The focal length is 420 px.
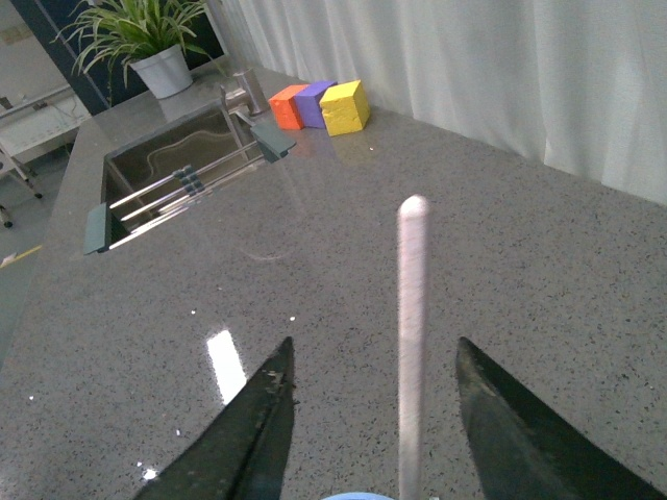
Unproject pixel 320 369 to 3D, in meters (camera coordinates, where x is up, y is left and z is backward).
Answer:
(-0.093, 0.011, -0.339)

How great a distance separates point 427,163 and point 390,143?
0.314 ft

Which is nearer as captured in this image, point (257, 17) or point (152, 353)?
point (152, 353)

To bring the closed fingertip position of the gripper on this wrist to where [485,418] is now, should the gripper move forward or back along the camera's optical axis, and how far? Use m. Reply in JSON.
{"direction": "back", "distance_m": 0.017}

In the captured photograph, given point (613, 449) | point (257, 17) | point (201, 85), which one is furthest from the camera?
point (201, 85)

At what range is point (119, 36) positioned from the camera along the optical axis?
3.870 feet

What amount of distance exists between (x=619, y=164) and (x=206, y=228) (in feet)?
1.617

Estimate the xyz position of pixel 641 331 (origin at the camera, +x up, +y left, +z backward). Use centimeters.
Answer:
(-5.1, -20.6, -27.5)

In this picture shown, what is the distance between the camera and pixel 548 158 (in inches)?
17.51

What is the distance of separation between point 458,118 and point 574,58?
19.3 centimetres

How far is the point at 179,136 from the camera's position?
3.506 feet

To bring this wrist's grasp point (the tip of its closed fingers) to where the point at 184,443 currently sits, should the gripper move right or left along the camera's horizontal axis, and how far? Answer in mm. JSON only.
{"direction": "left", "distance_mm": 125}

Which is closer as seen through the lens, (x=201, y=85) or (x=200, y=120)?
(x=200, y=120)

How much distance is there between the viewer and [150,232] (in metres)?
0.636

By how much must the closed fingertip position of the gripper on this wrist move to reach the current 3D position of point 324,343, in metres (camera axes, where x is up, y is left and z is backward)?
(-0.054, 0.016, -0.258)

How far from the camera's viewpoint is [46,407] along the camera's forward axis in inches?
15.94

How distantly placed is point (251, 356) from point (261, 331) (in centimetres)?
2.9

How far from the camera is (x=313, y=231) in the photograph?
19.61 inches

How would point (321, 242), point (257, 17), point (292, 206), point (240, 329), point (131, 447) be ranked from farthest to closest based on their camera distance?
point (257, 17), point (292, 206), point (321, 242), point (240, 329), point (131, 447)

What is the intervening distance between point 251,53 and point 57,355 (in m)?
1.072

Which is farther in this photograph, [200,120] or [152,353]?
[200,120]

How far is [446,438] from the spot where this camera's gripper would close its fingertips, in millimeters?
200

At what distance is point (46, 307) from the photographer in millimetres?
557

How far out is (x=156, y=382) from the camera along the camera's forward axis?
0.385m

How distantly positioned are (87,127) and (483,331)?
1545 mm

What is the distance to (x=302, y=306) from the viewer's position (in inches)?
15.87

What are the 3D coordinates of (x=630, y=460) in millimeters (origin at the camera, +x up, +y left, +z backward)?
(-112, -160, -223)
